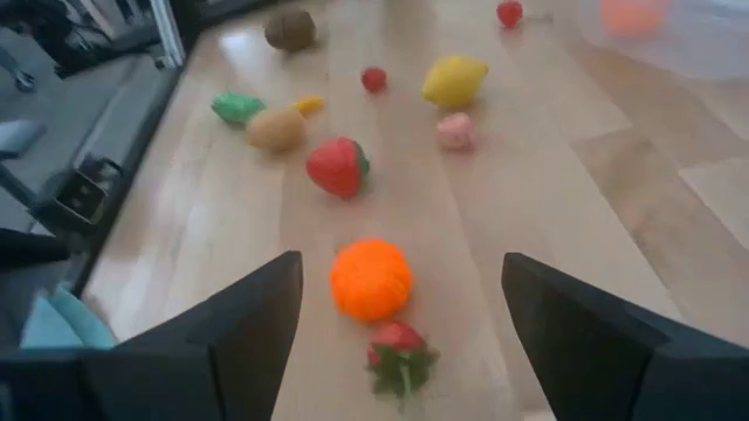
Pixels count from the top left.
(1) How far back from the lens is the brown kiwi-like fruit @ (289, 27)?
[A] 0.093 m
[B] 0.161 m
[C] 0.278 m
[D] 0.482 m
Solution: [D]
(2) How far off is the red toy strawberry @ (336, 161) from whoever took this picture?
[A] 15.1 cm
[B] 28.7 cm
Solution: [B]
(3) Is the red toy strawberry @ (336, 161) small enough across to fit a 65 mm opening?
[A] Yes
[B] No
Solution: [A]
